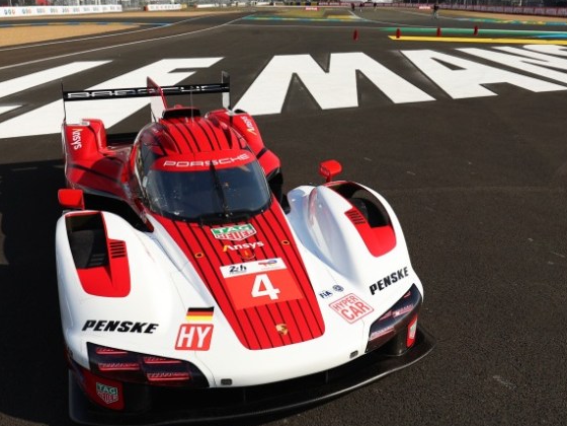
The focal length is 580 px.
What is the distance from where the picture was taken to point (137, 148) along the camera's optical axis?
5656 mm

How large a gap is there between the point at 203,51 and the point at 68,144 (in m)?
18.2

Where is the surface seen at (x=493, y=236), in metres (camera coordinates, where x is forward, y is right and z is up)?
(6.59, 2.23, -0.27)

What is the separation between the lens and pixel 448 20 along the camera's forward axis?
156ft

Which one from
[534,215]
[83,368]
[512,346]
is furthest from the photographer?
[534,215]

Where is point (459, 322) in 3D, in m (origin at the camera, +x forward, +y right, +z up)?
(4.84, 1.39, -0.88)

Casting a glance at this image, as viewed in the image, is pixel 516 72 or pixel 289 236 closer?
pixel 289 236

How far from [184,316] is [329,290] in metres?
1.04

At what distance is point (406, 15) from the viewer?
61739mm

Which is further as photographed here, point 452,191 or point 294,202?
point 452,191

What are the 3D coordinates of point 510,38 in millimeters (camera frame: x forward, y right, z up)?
(28671, 10265, 7954)

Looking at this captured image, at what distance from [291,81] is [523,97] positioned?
5861mm

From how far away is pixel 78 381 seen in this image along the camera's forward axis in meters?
3.43

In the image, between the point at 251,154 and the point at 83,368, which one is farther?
the point at 251,154

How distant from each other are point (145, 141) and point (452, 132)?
7.23 m

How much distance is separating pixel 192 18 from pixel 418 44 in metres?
36.1

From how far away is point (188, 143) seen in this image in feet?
16.9

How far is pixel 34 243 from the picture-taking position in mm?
6065

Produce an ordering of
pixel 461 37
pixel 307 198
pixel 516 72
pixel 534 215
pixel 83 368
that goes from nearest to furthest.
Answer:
pixel 83 368 → pixel 307 198 → pixel 534 215 → pixel 516 72 → pixel 461 37

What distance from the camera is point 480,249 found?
6.26 meters

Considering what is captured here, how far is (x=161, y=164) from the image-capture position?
198 inches

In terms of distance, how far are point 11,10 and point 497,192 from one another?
75.8 m

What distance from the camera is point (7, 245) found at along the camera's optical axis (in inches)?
236
